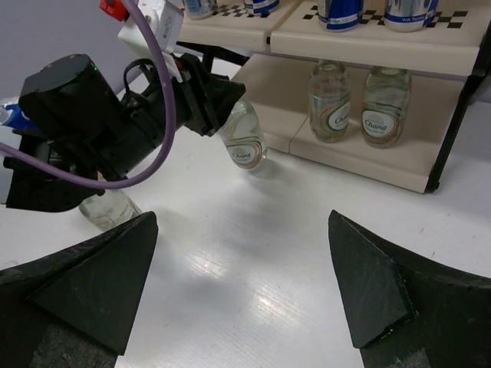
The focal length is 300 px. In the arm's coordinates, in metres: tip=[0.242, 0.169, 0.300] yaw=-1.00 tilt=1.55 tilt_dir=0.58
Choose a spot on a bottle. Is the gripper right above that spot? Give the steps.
Bottle: at (387, 84)
Spot straight below the gripper: (306, 341)
Error right in the picture ~ 0.154 m
Error up in the picture ~ 0.283 m
Picture right, in the arm's axes = (cos(yaw), sin(yaw)) = (cos(-1.00), sin(-1.00)) = (0.540, -0.841)
Picture up, in the arm's axes = (-sin(yaw), cos(yaw)) = (0.841, 0.540)
Move = error right * picture right + error up * picture up = 0.154 * (0.540, -0.841) + 0.283 * (0.841, 0.540) = (0.321, 0.023) m
Goal = tip + move = (0.242, 0.169) + (0.321, 0.023) = (0.563, 0.192) m
Length of the move = sqrt(0.321**2 + 0.023**2) = 0.322 m
Lined up (within 0.02 m)? 0.322 >= 0.02, so no
